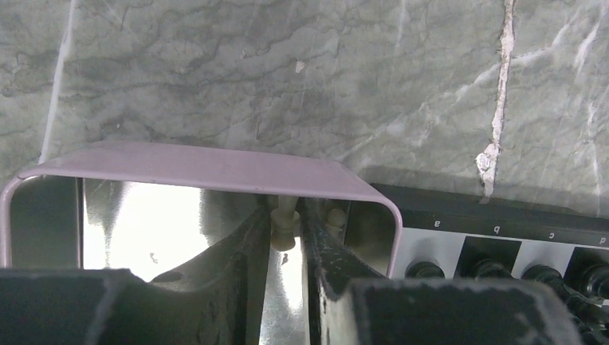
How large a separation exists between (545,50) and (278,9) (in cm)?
12.5

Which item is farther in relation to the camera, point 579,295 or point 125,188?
point 579,295

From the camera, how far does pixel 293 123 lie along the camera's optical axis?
0.15 m

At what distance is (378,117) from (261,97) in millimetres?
52

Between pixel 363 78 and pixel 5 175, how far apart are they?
148 millimetres

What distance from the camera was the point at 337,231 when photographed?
143 mm

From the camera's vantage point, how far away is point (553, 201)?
0.601 ft

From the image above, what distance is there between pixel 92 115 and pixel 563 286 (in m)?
0.22

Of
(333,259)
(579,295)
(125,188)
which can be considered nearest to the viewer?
(333,259)

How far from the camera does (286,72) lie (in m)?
0.14

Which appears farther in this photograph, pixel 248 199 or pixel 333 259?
pixel 248 199

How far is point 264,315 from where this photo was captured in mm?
165

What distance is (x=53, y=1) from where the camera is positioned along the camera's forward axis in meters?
0.12

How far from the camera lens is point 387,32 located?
0.14 metres

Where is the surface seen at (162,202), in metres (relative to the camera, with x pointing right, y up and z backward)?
(-0.059, -0.012, -0.142)

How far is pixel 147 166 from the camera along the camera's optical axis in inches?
4.05

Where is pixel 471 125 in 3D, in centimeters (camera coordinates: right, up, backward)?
(7.9, 2.2, -16.3)

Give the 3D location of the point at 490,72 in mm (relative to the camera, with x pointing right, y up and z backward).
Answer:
(85, 46, -158)

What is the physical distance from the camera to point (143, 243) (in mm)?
145

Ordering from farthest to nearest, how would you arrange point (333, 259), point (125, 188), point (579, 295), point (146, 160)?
1. point (579, 295)
2. point (125, 188)
3. point (146, 160)
4. point (333, 259)

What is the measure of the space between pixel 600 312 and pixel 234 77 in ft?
0.59

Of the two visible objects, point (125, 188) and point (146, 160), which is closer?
point (146, 160)

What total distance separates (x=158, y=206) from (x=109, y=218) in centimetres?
2.0
